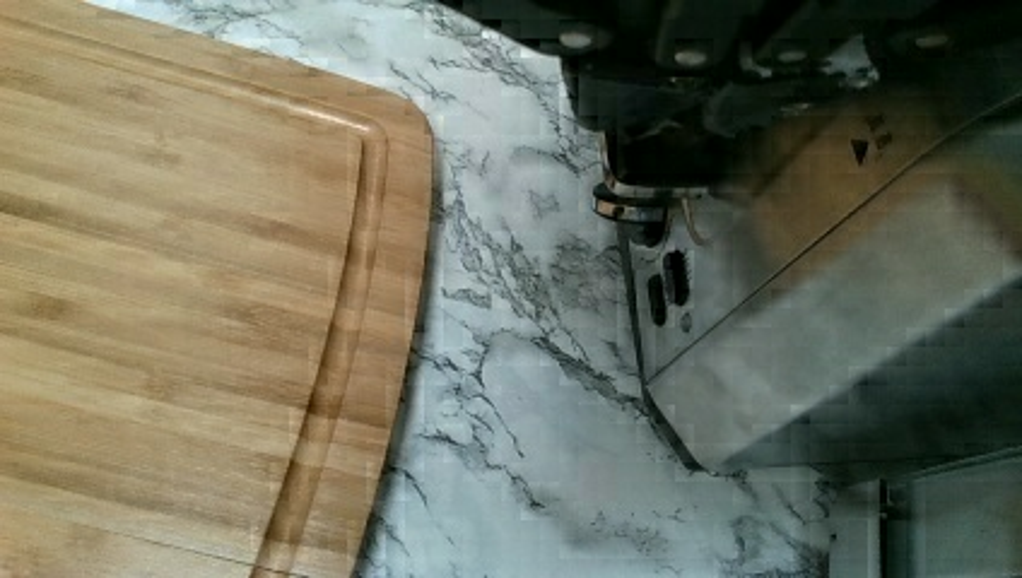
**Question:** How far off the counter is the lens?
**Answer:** It's 0.243 m up.

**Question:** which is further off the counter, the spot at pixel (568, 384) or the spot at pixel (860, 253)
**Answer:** The spot at pixel (860, 253) is higher.

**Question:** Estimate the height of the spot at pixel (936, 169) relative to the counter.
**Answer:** Its height is 0.152 m.

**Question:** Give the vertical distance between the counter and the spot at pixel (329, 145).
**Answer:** It's 0.019 m up.

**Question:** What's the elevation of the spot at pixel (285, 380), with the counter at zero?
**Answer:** Its height is 0.018 m.

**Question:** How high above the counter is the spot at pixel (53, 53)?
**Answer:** It's 0.019 m up.

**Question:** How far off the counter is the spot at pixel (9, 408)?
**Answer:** It's 0.018 m up.

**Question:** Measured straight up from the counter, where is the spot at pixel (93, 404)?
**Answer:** It's 0.018 m up.

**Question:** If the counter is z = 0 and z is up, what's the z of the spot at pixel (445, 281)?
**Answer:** It's 0.000 m up.

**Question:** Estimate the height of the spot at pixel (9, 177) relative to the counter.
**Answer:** It's 0.018 m up.

